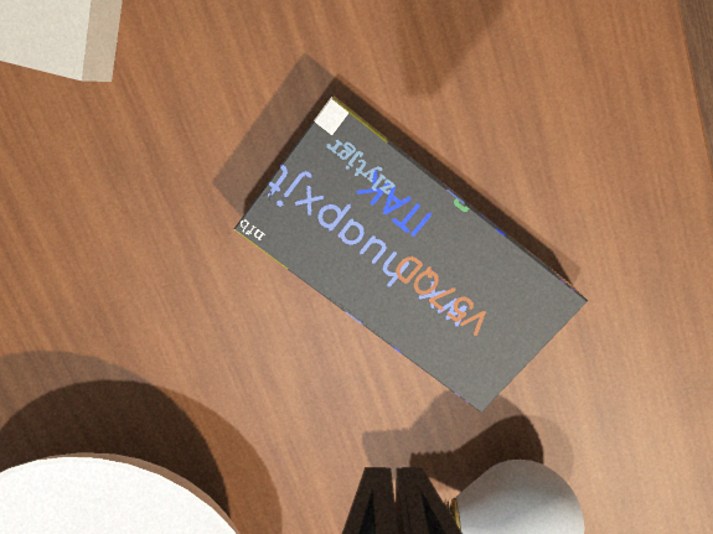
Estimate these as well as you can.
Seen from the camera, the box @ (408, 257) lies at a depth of 280 mm.
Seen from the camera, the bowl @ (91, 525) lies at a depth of 354 mm.
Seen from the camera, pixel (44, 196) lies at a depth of 300 mm.
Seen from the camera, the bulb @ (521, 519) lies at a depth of 287 mm.
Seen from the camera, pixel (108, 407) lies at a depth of 335 mm.
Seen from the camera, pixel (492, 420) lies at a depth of 329 mm.
